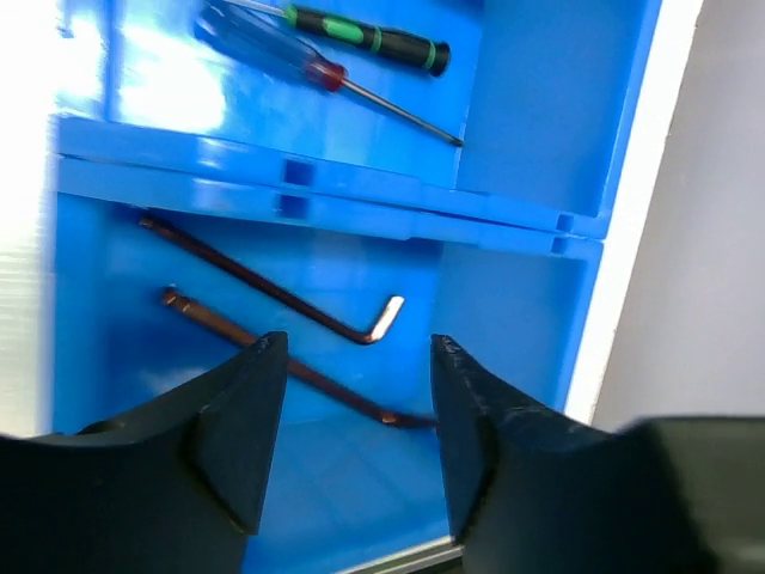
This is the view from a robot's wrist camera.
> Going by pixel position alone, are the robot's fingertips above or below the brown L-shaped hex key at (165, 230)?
Below.
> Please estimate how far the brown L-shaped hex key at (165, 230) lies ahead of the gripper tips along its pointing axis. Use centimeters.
8 cm.
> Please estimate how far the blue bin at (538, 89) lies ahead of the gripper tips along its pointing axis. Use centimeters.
17 cm.
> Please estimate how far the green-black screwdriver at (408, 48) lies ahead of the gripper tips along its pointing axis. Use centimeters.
19 cm.
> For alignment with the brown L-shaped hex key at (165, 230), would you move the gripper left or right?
Left.
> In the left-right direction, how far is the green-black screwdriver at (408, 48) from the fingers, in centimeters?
Right 2 cm.
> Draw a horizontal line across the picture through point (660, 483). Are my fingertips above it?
Yes.
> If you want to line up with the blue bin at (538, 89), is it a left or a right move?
Right.
